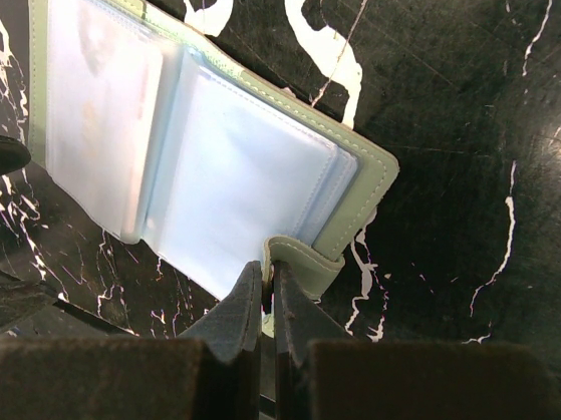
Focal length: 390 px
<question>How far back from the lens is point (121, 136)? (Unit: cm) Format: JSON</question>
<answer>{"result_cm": 15.9}</answer>
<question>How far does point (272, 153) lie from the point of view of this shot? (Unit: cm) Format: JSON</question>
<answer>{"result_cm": 13.0}</answer>
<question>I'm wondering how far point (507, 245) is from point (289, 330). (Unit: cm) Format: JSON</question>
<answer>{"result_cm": 7.5}</answer>
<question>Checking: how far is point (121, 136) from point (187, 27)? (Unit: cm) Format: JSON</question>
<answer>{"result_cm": 5.3}</answer>
